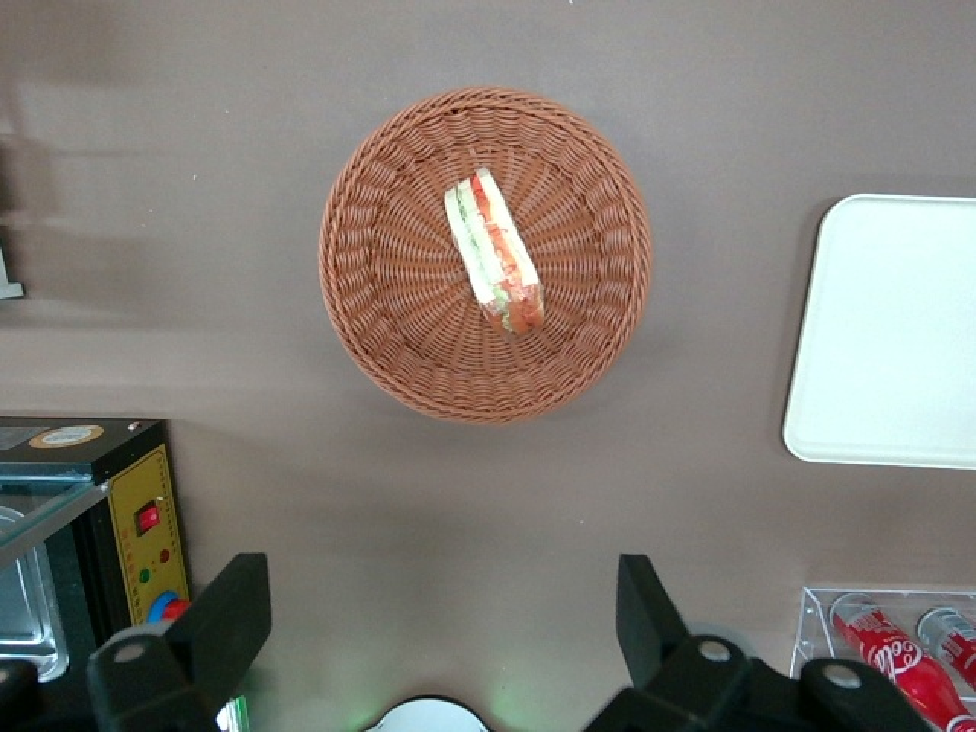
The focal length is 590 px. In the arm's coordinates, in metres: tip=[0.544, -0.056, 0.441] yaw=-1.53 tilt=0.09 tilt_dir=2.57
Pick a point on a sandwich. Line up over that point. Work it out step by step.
Sandwich: at (493, 252)
Spot straight below the gripper: (498, 326)
Offset right in the image ≈ 0.000 m
Offset up in the image ≈ 0.073 m
Image right, in the arm's axes = (cos(yaw), sin(yaw)) = (cos(-1.53), sin(-1.53)) = (0.041, -0.999)
Image up, in the arm's axes = (-sin(yaw), cos(yaw)) = (0.999, 0.041)
Move = offset right · image right + offset up · image up = 0.000 · (0.041, -0.999) + 0.073 · (0.999, 0.041) = (0.073, 0.003) m
New position = tip + move = (0.544, -0.056) + (0.073, 0.003) = (0.617, -0.053) m
Length of the move = √(0.073² + 0.003²) = 0.073 m
Lined up before the move (within 0.02 m)? 0.073 ≥ 0.02, so no
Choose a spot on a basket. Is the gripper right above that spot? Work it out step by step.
Basket: at (383, 327)
Spot straight below the gripper: (498, 326)
Offset right in the image ≈ -0.111 m
Offset up in the image ≈ 0.000 m
Image right, in the arm's axes = (cos(yaw), sin(yaw)) = (cos(-1.53), sin(-1.53)) = (0.041, -0.999)
Image up, in the arm's axes = (-sin(yaw), cos(yaw)) = (0.999, 0.041)
Move = offset right · image right + offset up · image up = -0.111 · (0.041, -0.999) + 0.000 · (0.999, 0.041) = (-0.005, 0.111) m
New position = tip + move = (0.544, -0.056) + (-0.005, 0.111) = (0.539, 0.055) m
Length of the move = √((-0.005)² + 0.111²) = 0.111 m
Lined up (within 0.02 m)? 0.111 ≥ 0.02, so no
